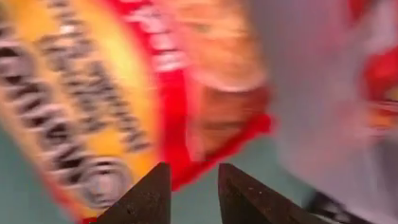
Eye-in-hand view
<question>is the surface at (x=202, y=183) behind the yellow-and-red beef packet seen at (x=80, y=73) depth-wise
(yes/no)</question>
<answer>Yes.</answer>
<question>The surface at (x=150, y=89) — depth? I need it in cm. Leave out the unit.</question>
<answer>11.0</answer>
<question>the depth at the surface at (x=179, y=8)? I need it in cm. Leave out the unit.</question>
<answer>11.2</answer>
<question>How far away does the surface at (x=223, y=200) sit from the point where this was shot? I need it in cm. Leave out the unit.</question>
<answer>9.9</answer>
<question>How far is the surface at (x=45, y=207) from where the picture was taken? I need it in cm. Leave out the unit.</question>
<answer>12.7</answer>
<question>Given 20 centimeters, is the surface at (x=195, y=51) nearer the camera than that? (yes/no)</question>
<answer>Yes.</answer>
